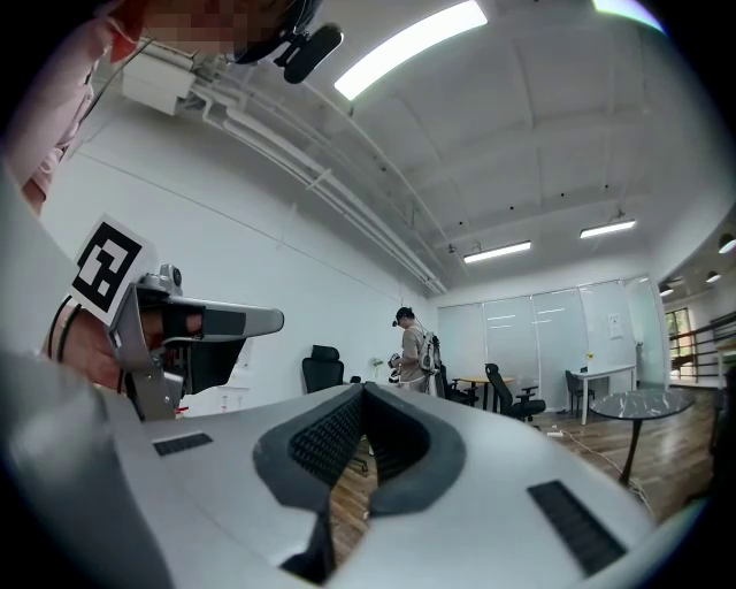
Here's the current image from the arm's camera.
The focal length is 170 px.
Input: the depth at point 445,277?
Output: 4.47 m.
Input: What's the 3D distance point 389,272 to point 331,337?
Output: 1.82 m.
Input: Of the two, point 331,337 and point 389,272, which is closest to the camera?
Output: Point 331,337.
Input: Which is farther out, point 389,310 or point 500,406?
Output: Point 389,310.
